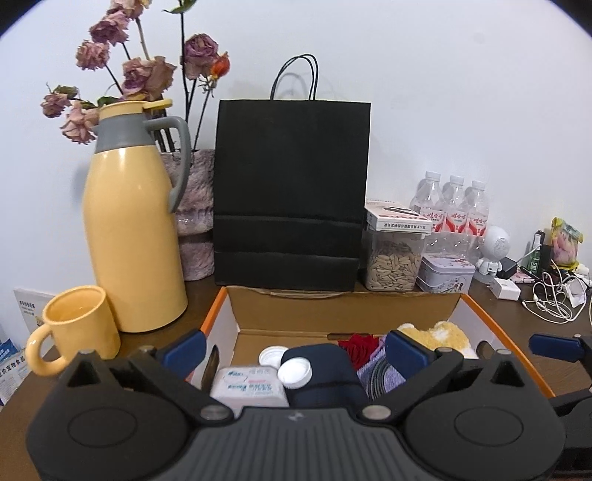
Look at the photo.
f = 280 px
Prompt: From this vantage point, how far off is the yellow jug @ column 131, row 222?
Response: 290 mm

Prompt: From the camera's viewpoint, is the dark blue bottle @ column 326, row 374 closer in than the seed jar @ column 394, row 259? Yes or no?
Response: yes

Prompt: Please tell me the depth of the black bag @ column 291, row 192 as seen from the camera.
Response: 432 mm

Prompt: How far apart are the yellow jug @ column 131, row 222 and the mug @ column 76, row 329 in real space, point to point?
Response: 146 mm

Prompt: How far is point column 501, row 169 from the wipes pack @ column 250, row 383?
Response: 688 mm

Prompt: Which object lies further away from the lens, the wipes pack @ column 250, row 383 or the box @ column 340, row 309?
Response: the box

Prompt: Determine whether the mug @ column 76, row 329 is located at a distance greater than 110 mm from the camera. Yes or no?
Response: yes

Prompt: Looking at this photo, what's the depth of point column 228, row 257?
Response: 471 mm

